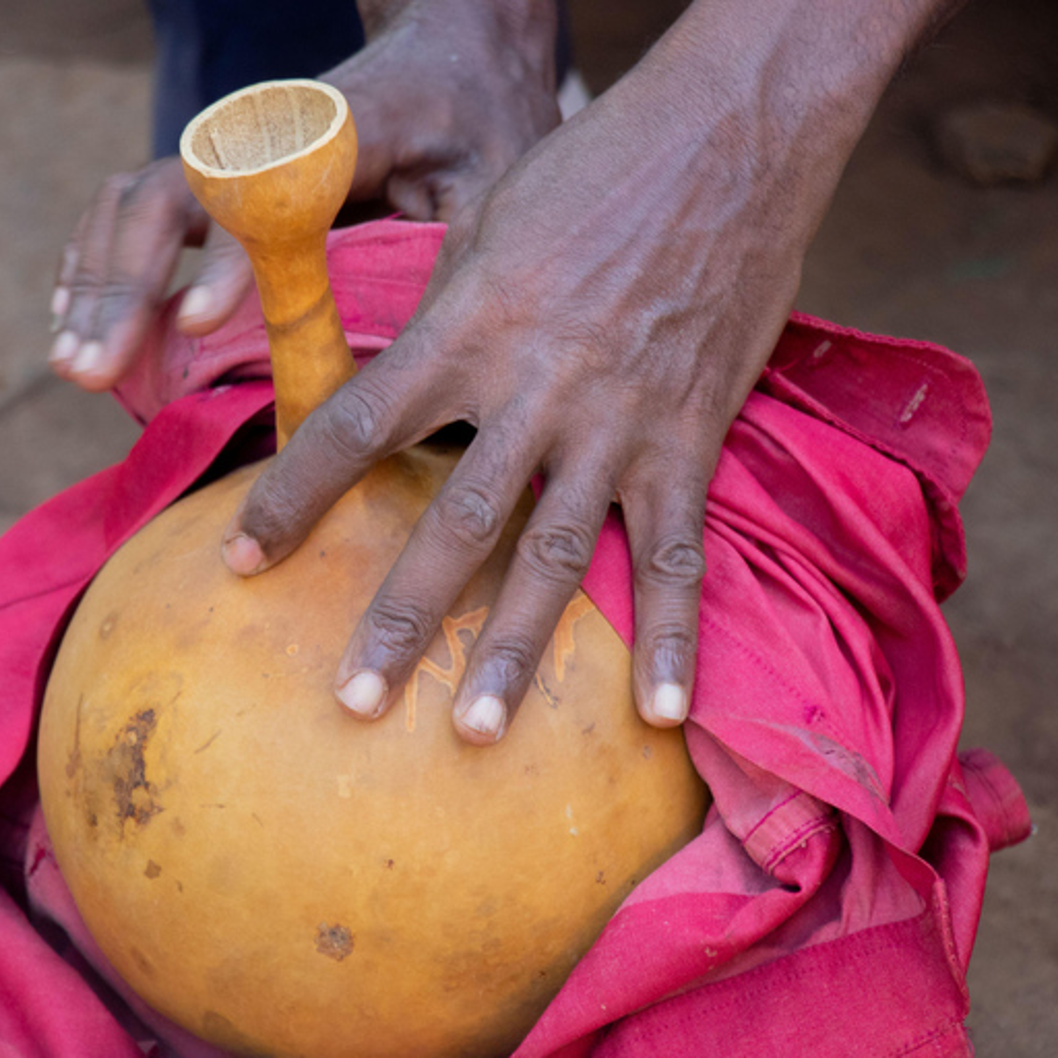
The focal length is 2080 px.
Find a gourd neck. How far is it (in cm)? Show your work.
Location: (300, 327)
Edge pixels: (292, 238), (294, 432)
Apparent span = √((294 - 292)² + (432 - 238)²) = 194 px
True span ≈ 5.5 cm
Depth = focal length × true span / apparent span = 2080 × 5.5 / 194 = 59.0 cm
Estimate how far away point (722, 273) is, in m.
0.62
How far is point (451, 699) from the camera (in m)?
0.57
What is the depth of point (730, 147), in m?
0.63
